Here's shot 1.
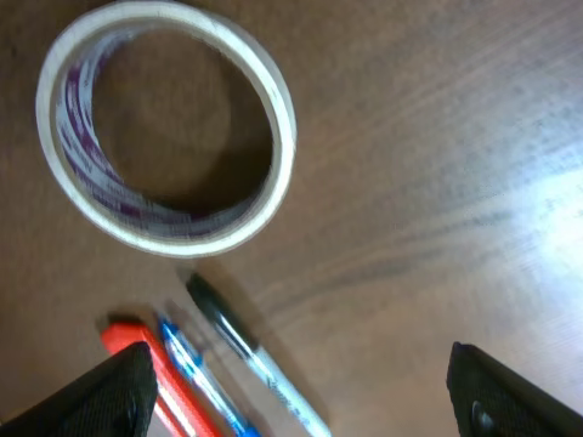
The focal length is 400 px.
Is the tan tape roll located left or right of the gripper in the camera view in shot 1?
Left.

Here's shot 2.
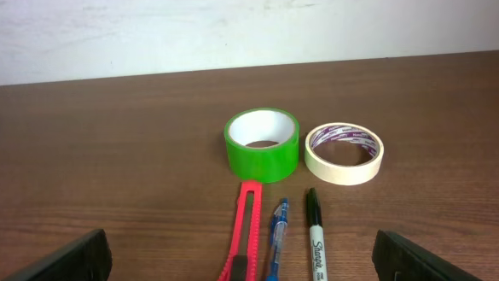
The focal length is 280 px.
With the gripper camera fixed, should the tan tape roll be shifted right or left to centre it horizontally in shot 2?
Left.

